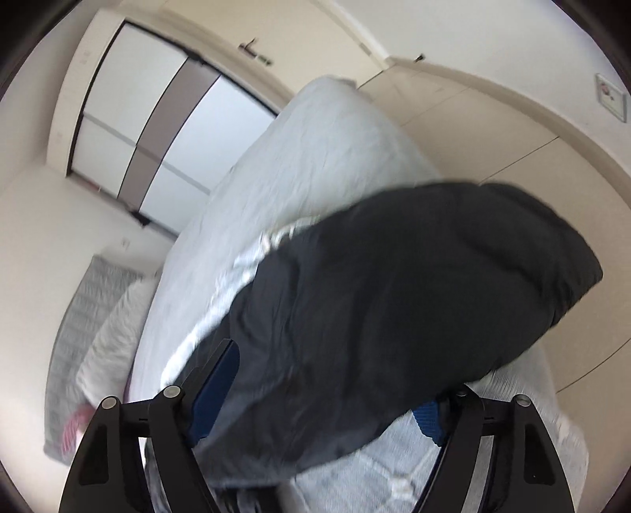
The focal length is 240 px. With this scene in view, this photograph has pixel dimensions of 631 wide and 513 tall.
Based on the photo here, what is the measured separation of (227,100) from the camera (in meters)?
1.24

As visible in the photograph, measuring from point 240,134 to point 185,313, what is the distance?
4.824ft

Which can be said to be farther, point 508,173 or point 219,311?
point 508,173

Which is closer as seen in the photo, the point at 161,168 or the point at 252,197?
the point at 252,197

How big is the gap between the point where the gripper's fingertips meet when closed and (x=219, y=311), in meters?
0.23

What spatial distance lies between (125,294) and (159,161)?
1.10m

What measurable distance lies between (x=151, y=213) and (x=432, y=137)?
2.38m

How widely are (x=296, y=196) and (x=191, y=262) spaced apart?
1.690 ft

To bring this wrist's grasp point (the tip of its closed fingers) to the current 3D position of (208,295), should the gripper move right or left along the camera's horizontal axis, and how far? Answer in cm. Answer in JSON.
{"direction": "left", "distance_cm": 21.2}

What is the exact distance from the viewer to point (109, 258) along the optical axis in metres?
1.59

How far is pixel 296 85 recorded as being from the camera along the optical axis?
1537 mm

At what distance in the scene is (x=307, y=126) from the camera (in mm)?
440

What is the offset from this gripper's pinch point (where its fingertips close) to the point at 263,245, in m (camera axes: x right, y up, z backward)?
(-0.059, 0.071, -0.135)

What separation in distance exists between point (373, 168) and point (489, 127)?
2.748ft

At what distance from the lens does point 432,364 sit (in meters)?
0.10

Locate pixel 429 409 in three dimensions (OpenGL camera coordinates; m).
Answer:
(0.046, -0.053, -0.080)

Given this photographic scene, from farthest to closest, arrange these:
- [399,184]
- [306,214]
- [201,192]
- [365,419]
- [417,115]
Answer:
[201,192]
[417,115]
[306,214]
[399,184]
[365,419]

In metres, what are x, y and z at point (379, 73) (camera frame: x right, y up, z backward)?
(0.556, 1.767, -1.506)

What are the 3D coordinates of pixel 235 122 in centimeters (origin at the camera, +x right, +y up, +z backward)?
(-56.2, 108.0, -138.5)

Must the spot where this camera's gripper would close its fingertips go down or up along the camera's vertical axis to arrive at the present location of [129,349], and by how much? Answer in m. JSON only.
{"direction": "down", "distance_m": 0.367}

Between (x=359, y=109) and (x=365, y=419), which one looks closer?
(x=365, y=419)

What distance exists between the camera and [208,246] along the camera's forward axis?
600 millimetres

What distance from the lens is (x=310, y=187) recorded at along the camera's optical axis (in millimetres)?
305

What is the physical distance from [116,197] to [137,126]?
2.813 feet

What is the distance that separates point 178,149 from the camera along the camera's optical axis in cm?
148.1

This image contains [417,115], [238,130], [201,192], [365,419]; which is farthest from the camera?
[201,192]

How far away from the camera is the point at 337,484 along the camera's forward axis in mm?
107
